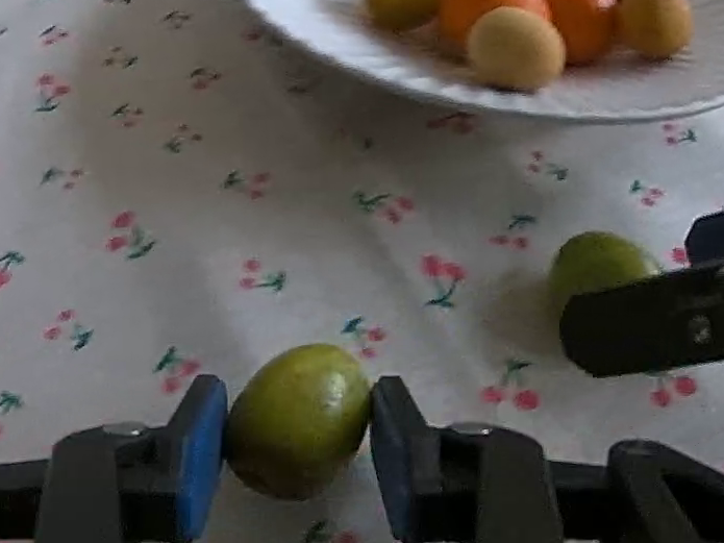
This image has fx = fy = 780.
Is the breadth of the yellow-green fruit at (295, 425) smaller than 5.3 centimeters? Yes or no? yes
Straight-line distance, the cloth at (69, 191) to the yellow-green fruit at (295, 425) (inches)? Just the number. 5.1
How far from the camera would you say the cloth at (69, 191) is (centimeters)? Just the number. 23.7
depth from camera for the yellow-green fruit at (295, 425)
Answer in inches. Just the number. 5.4
